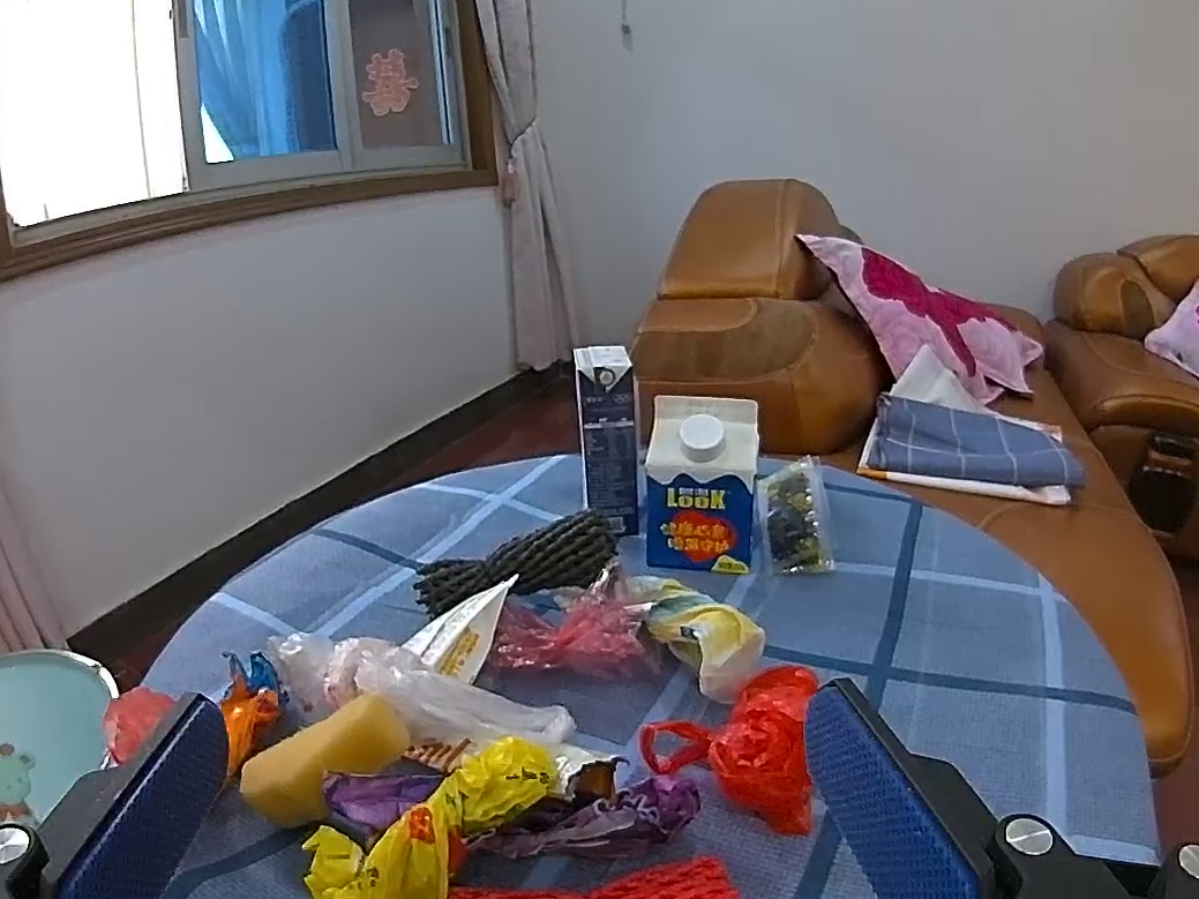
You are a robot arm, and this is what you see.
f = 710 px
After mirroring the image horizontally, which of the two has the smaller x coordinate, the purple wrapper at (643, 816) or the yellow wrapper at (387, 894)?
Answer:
the purple wrapper
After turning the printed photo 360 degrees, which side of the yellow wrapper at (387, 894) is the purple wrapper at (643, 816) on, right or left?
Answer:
right
